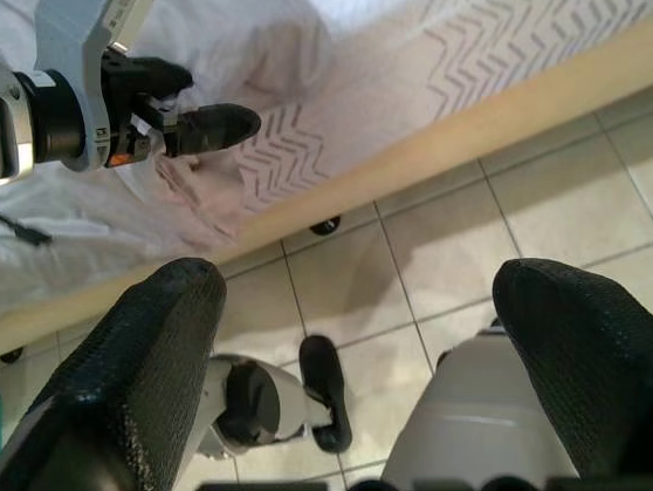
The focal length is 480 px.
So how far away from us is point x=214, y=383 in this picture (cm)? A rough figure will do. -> Depth: 42 cm.
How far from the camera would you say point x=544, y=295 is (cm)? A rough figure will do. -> It's roughly 8 cm from the lens.
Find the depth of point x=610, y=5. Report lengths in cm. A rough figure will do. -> About 44 cm.
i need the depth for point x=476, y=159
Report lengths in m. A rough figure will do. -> Maybe 0.76 m.
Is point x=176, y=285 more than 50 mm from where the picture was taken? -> Yep
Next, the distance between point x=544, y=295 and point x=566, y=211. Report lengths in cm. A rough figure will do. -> Around 70 cm.
